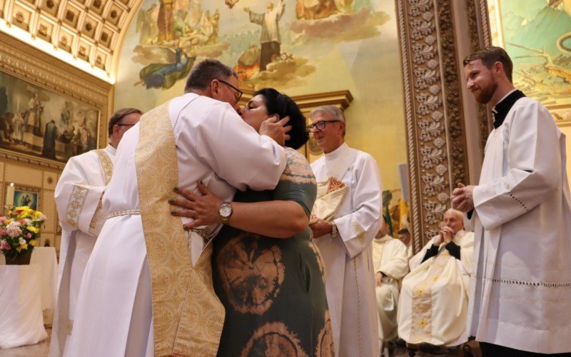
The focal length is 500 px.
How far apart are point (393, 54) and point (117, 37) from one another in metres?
8.67

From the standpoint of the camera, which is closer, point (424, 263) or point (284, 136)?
point (284, 136)

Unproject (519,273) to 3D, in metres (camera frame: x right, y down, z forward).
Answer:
(1.05, 0.42, 2.24)

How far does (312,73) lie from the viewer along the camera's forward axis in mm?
13781

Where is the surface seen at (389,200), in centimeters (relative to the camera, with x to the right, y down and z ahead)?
(255, 53, 1225)

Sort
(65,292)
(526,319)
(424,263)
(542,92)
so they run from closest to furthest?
(526,319), (65,292), (424,263), (542,92)

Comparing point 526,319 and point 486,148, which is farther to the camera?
point 486,148

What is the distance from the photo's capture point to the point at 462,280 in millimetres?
5227

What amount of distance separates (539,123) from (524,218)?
1.46 ft

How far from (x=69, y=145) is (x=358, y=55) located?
27.3 ft

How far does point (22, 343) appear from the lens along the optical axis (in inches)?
241

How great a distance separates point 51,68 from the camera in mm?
13430

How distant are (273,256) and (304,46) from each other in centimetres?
1305

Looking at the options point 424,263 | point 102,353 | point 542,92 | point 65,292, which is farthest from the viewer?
point 542,92

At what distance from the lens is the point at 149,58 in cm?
1545

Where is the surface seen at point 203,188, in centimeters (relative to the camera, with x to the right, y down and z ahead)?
(-26, 3, 160)

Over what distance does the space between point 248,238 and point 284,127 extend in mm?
576

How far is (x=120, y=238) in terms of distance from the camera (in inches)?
61.4

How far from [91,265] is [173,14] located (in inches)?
601

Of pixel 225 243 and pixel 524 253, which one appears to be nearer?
pixel 225 243

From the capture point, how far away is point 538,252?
7.25 feet

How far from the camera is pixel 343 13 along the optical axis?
13.9 m

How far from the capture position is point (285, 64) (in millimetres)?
14055
